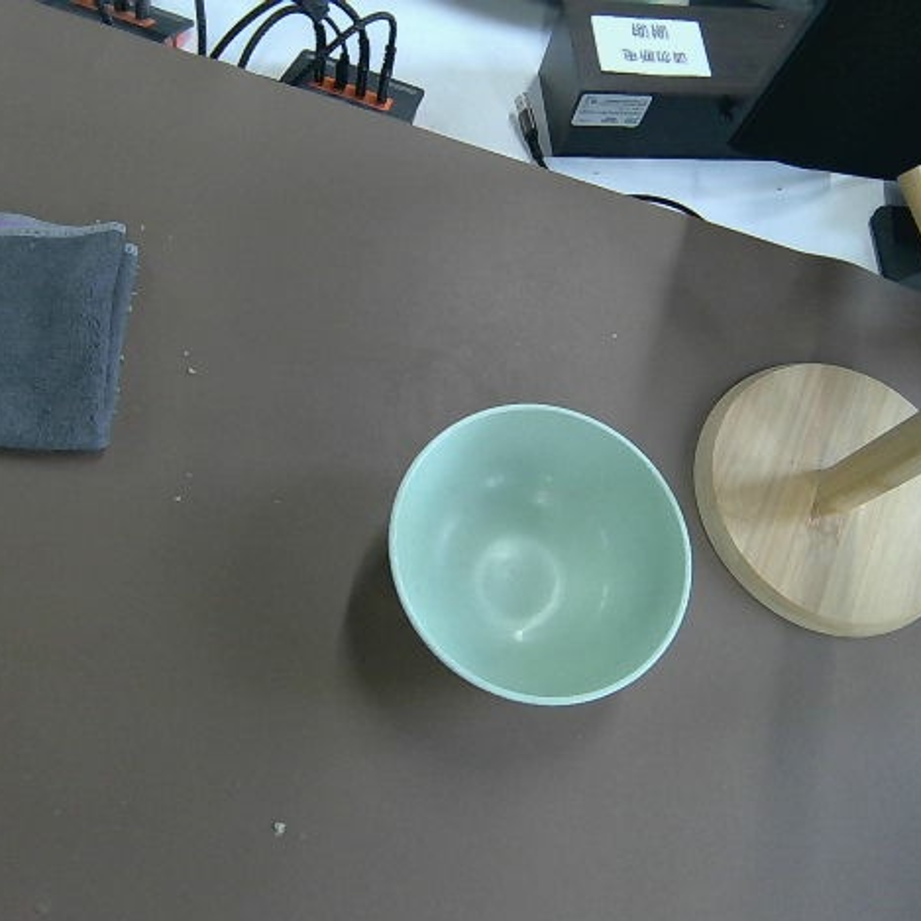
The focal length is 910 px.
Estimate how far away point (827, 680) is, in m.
0.451
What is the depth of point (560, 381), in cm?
48.7
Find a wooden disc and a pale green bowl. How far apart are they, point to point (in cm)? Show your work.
Wooden disc: pixel (863, 570), depth ≈ 46.2 cm
Pale green bowl: pixel (539, 544), depth ≈ 44.0 cm
Difference in the image plane ≈ 16.8 cm
Depth difference = 46.2 - 44.0 = 2.2 cm
Straight-line distance = √(difference in the image plane² + depth difference²) = √(16.8² + 2.2²) = 16.9 cm
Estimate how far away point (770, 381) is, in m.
0.493
